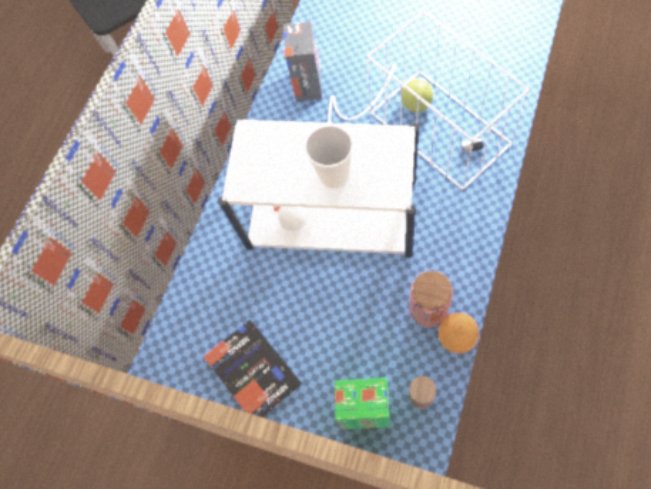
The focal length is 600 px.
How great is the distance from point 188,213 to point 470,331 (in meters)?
0.90

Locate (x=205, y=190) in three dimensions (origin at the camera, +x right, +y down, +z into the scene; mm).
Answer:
(-341, -155, 1775)

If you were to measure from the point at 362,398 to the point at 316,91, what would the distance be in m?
0.77

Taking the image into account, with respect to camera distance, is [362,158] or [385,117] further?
[385,117]

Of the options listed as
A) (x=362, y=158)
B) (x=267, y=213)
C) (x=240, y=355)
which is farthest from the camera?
(x=267, y=213)

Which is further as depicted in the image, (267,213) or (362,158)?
(267,213)

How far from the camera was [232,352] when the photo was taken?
1260mm

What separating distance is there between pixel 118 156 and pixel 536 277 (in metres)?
1.44

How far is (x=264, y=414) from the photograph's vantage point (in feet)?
3.95

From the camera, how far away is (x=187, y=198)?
5.516ft

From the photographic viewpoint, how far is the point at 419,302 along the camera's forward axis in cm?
113.1

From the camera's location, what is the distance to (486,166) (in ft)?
4.49

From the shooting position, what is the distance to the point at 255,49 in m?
1.84

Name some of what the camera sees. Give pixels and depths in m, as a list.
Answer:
- cylinder [422,392]: 1.121 m
- book [252,369]: 1.242 m
- box [362,404]: 1.045 m
- jar [430,298]: 1.131 m

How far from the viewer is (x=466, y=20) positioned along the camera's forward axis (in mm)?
1546

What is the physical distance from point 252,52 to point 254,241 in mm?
742

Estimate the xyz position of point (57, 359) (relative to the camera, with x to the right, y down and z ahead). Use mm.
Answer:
(-282, 123, 671)

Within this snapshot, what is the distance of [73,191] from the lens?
1223mm
